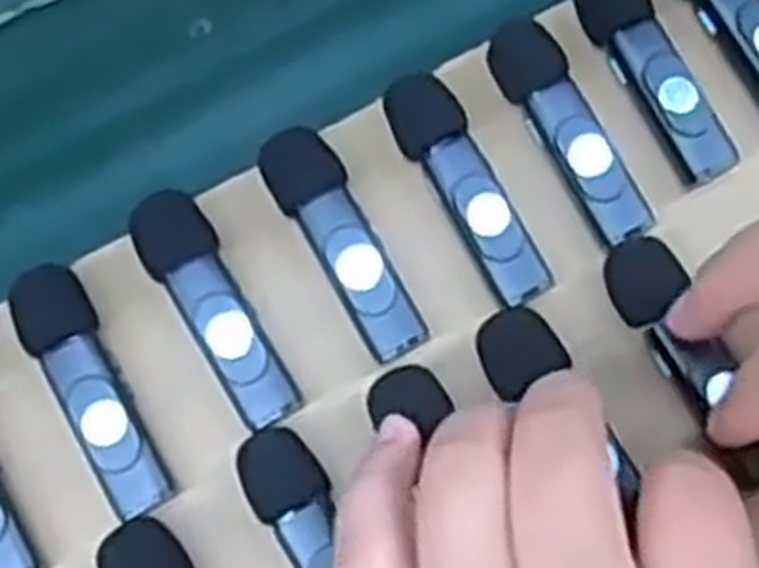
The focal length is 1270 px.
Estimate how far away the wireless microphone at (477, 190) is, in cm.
32.8
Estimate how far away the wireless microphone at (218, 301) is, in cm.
32.0
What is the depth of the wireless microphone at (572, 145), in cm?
33.3
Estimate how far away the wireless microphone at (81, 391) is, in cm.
31.3
